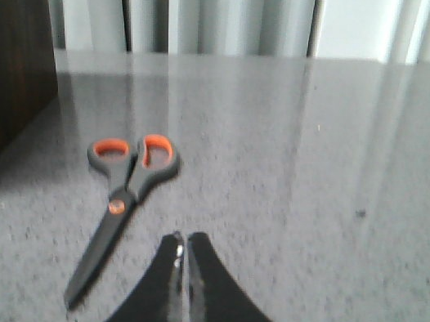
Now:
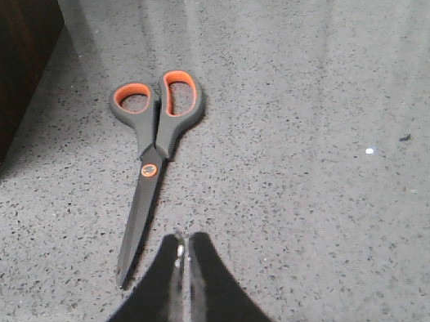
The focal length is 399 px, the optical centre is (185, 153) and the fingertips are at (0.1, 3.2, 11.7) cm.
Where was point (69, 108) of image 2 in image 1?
[46, 153]
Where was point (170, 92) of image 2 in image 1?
[147, 150]
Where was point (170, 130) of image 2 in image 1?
[143, 179]
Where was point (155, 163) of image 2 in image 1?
[123, 202]
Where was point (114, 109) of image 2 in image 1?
[90, 157]
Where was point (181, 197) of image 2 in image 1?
[145, 235]
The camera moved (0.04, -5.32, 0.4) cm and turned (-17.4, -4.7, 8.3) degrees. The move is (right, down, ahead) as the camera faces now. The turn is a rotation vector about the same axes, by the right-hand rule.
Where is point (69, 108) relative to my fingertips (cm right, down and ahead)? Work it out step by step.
Match in image 1: (46, 153)
Lens distortion: small
Without the rotation = (46, 153) rotated by (17.4, 4.7, -8.3) degrees = (70, 49)
Disparity in y = 49 - 108 = -59 px
Pixels from centre = 49 - 153 = -104 px
Depth = (focal length × move down - pixels from centre × move ahead) / disparity = (399 × (-5.32) - (-104) × 0.4) / (-59) = (-2122.68 - (-41.6)) / (-59) = -2081.08 / (-59) = 35.3 cm
Right of the camera = (x - centre x) × depth / focal length = (69 - 185) × 35.3 / 399 = -10.3 cm
Down from the camera = (y - centre y) × depth / focal length = (108 - 153) × 35.3 / 399 = -4.0 cm
Offset = (right, down, depth) - fingertips = (-10.3, -4.0, 35.3) - (0.1, 3.2, 11.7) = (-10.4, -7.2, 23.6) cm
Between the fingers? no
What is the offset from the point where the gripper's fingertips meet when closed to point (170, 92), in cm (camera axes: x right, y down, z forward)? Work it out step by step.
Match in image 1: (147, 150)
Lens distortion: small
Without the rotation = (147, 150) rotated by (17.4, 4.7, -8.3) degrees = (170, 29)
Disparity in y = 29 - 92 = -63 px
Pixels from centre = 29 - 153 = -124 px
Depth = (focal length × move down - pixels from centre × move ahead) / disparity = (399 × (-5.32) - (-124) × 0.4) / (-63) = (-2122.68 - (-49.6)) / (-63) = -2073.08 / (-63) = 32.9 cm
Right of the camera = (x - centre x) × depth / focal length = (170 - 185) × 32.9 / 399 = -1.2 cm
Down from the camera = (y - centre y) × depth / focal length = (92 - 153) × 32.9 / 399 = -5.0 cm
Offset = (right, down, depth) - fingertips = (-1.2, -5.0, 32.9) - (0.1, 3.2, 11.7) = (-1.3, -8.2, 21.2) cm
Between the fingers? no
